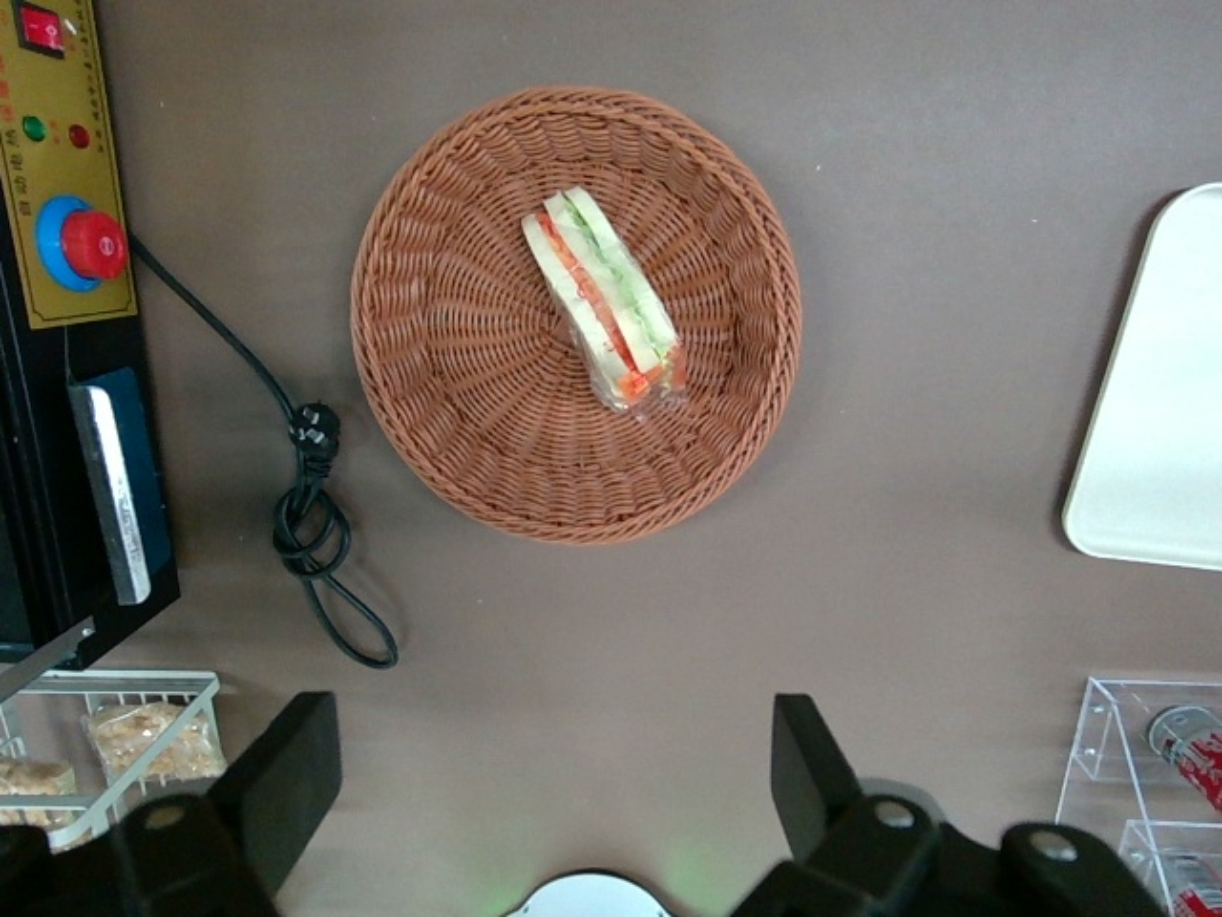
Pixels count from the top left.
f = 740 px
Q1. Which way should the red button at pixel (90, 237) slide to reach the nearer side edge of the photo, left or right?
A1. Left

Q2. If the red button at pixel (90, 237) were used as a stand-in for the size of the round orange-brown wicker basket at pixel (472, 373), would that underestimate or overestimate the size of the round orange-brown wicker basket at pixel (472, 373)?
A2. Underestimate

